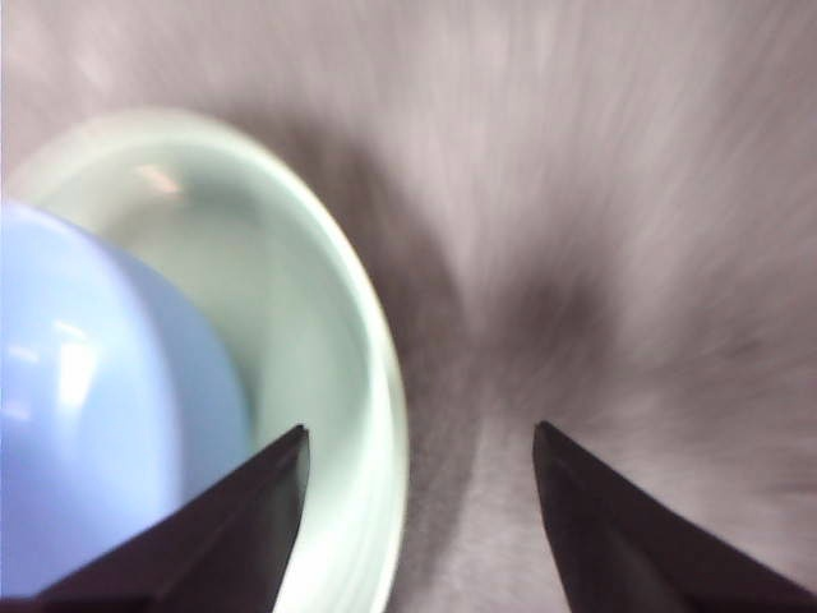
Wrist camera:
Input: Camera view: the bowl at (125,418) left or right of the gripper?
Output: left
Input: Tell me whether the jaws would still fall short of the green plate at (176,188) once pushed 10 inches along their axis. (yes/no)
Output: No.
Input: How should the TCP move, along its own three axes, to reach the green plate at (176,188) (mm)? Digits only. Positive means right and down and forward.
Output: (-87, -36, 103)
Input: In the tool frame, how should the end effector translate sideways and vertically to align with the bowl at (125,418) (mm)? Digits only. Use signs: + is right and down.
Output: (-87, 20)
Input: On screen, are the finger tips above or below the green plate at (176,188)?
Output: Below.
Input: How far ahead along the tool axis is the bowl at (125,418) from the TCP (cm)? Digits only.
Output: 4.2
